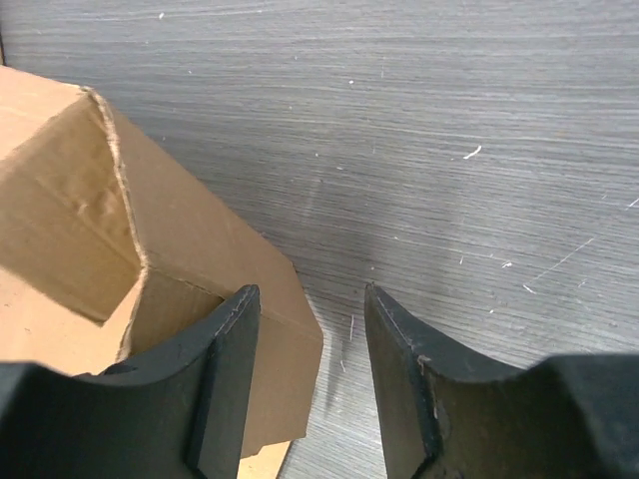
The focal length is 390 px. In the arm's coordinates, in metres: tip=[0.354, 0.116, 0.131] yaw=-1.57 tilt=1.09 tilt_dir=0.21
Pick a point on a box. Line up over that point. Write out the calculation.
Box: at (121, 249)
Going straight down, the gripper lands at: (377, 300)
Error right in the image ≈ -0.065 m
Error up in the image ≈ 0.015 m
Image right, in the arm's axes = (cos(yaw), sin(yaw)) = (cos(-1.57), sin(-1.57)) = (0.001, -1.000)
Image up, in the arm's axes = (-sin(yaw), cos(yaw)) = (1.000, 0.001)
Move = error right · image right + error up · image up = -0.065 · (0.001, -1.000) + 0.015 · (1.000, 0.001) = (0.015, 0.065) m
New position = tip + move = (0.354, 0.116) + (0.015, 0.065) = (0.369, 0.181) m
Length of the move = √(0.015² + 0.065²) = 0.067 m
Lined up to begin with (within 0.02 m)? 0.067 ≥ 0.02, so no
